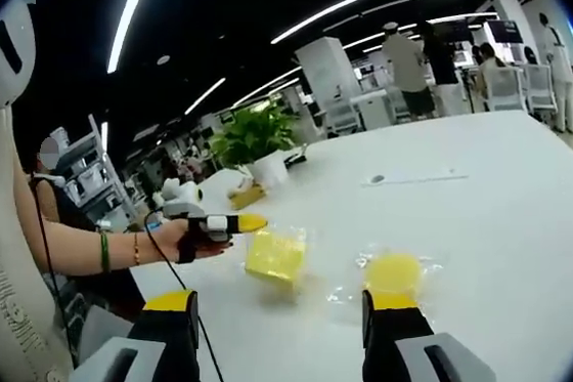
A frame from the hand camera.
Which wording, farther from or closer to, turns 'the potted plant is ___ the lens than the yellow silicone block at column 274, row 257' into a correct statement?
Farther from.
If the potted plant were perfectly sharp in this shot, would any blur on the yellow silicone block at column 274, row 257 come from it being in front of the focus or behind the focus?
In front of the focus.
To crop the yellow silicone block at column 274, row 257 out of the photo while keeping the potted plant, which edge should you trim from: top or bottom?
Bottom.
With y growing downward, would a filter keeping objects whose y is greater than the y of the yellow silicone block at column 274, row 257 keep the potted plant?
No.
